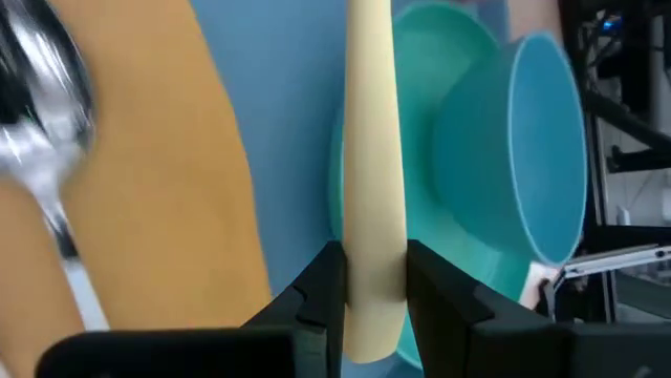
Depth ordering question: the surface at (245, 175) in front of the surface at (154, 89) relative to the camera? Yes or no? no
In this picture, how far from the camera is the surface at (34, 180)? (in millimetres) Digits only. 113
In the actual world, the surface at (34, 180) is how far from the surface at (154, 89)? (in millimetres) Digits only. 51
